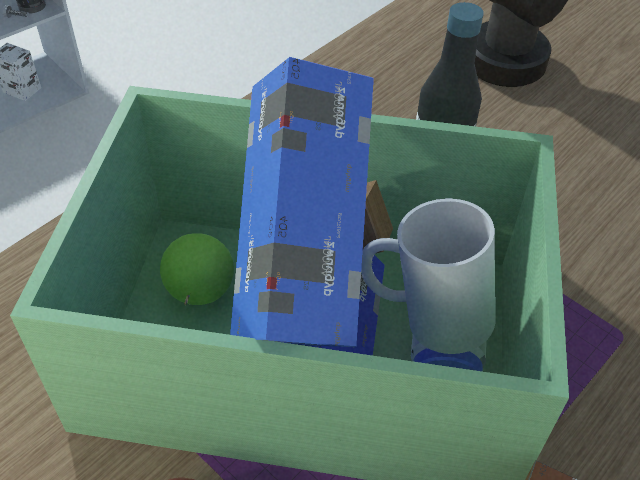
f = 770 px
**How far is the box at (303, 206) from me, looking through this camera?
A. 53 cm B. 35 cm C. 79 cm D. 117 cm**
A. 53 cm

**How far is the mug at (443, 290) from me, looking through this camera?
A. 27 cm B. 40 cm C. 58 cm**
C. 58 cm

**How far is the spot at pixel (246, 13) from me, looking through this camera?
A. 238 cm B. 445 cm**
A. 238 cm

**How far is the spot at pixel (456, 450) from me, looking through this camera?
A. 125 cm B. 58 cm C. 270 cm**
B. 58 cm

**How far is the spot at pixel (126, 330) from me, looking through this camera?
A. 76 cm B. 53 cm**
B. 53 cm

